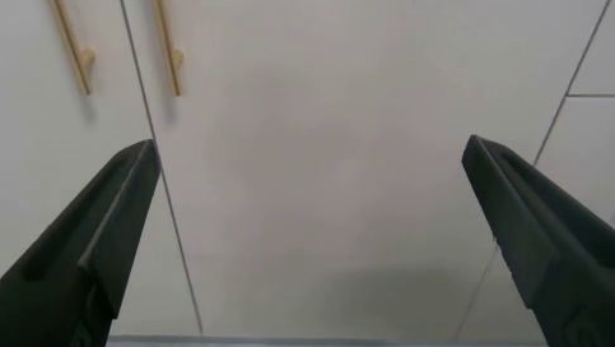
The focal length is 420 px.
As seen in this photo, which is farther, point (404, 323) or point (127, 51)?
point (404, 323)

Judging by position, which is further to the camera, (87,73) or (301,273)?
(301,273)

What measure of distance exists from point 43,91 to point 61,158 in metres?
0.080

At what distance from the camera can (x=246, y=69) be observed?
0.350 m

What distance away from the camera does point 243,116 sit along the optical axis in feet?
1.251

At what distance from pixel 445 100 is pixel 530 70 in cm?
7.5

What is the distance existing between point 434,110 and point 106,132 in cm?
31.4

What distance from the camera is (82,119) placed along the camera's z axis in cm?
37.2

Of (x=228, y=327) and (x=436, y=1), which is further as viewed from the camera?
(x=228, y=327)

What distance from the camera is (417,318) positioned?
651 mm

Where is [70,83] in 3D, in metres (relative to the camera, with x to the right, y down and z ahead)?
(-0.211, -0.080, 0.347)

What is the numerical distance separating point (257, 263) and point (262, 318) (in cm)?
14.4

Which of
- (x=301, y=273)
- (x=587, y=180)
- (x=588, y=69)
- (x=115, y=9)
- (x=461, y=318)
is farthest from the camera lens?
(x=461, y=318)

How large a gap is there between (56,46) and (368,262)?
425mm

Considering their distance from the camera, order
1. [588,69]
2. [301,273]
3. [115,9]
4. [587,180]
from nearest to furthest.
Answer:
[115,9]
[588,69]
[587,180]
[301,273]

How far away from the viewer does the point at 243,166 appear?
423mm

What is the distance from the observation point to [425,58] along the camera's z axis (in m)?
0.354

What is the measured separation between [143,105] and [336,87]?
17.7cm

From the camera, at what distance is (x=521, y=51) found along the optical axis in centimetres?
35.6

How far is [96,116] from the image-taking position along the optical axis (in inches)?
14.61

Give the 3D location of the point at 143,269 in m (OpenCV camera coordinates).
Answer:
(-0.223, 0.130, 0.537)

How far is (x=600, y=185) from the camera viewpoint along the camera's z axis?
472 mm

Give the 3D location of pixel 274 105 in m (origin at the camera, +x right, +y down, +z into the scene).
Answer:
(-0.032, -0.062, 0.376)
